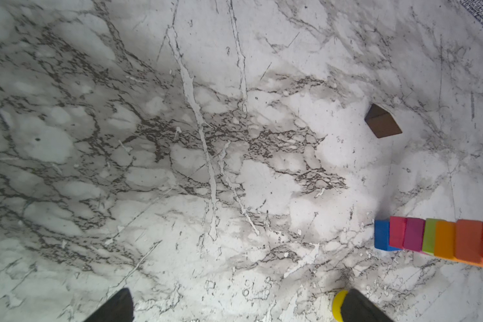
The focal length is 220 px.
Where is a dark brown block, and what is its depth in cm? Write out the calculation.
Position in the image: (383, 126)
Endpoints: (370, 107), (390, 135)
Span in the image = sqrt((390 - 370)**2 + (135 - 107)**2) = 34 px
True span ~ 3.7 cm
Distance = focal length * true span / span in the image = 220 * 3.7 / 34 = 23.9 cm
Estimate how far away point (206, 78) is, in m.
0.175
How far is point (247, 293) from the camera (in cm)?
18.2
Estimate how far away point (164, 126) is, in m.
0.161
